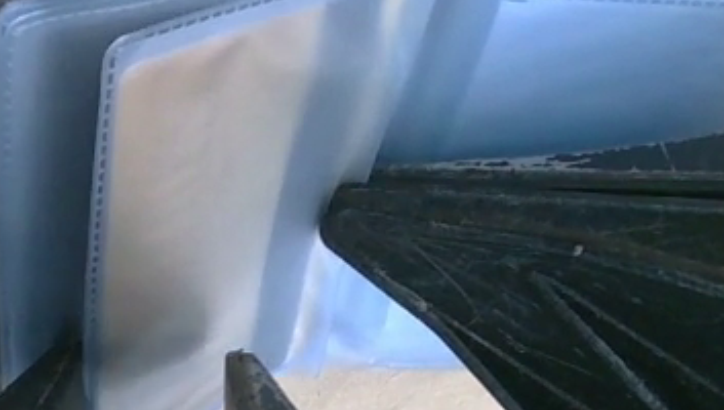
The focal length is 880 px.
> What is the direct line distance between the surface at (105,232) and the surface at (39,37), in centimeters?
They're about 2.8 centimeters apart.
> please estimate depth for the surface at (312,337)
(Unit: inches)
It's 7.1 inches away.
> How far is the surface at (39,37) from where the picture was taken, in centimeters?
Close to 10.1 centimeters.
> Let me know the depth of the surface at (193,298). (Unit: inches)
5.5 inches or so.
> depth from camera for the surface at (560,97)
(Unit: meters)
Somewhere near 0.155 meters.
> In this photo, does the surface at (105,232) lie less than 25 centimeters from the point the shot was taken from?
yes
